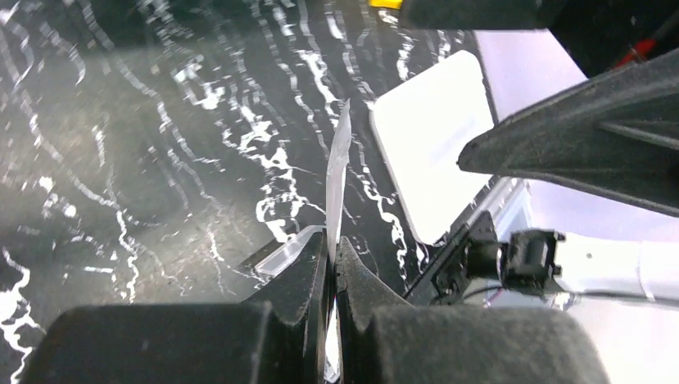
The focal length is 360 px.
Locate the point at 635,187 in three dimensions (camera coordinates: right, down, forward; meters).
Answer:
(0.094, -0.002, 0.112)

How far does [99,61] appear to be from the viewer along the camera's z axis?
0.818 ft

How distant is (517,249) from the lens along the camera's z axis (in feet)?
1.63

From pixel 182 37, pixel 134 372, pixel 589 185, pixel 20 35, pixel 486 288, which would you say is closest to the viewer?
pixel 134 372

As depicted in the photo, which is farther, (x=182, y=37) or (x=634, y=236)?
(x=634, y=236)

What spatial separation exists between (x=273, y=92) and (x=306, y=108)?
41mm

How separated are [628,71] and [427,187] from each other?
417 millimetres

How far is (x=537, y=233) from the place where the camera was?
0.49m

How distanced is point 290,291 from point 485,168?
0.218 ft

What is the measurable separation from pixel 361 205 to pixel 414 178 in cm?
9.9

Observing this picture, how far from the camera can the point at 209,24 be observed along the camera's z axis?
306 millimetres

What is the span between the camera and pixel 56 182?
0.755 ft

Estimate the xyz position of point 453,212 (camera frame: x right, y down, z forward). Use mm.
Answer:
(173, 31, 540)

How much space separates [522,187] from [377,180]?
45.6cm

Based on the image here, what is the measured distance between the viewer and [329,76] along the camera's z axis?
0.40m

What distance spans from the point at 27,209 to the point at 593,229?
87.3 cm

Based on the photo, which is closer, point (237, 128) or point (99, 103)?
point (99, 103)

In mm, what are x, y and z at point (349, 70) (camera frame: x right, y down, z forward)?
(12, -144, 419)

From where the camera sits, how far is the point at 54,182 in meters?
0.23

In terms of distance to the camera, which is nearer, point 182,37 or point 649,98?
point 649,98

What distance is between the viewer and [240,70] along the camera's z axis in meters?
0.32

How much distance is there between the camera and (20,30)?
222 mm

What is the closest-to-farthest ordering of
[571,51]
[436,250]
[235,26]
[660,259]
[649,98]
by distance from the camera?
1. [649,98]
2. [571,51]
3. [235,26]
4. [660,259]
5. [436,250]
